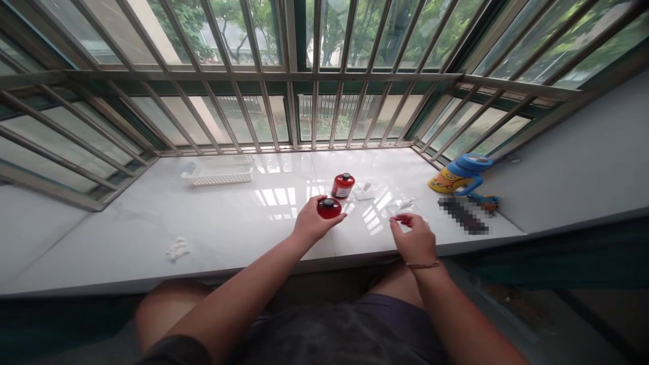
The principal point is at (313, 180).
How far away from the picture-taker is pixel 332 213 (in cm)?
39.1

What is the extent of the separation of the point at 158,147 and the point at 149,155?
3.15 inches

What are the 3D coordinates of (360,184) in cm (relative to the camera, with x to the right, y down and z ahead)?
(17.4, 2.2, 58.5)

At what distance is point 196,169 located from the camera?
2.254ft

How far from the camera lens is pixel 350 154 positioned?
3.031 ft

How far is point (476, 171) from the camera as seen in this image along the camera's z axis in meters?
0.526

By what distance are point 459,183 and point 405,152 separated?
37.8 cm

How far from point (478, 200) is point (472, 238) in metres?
0.227

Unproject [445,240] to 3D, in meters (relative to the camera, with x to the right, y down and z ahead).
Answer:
(0.490, 0.297, 0.586)

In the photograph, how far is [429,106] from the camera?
79.5cm

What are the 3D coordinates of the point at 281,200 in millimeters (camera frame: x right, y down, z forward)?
(-296, 236, 1417)

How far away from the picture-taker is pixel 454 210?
1.998ft

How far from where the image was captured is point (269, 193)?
131.1 cm

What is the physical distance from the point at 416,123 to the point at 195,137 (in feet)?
9.506

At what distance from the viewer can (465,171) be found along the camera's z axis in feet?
1.775

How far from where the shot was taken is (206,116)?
188.0 centimetres

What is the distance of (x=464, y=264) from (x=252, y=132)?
5.100 feet
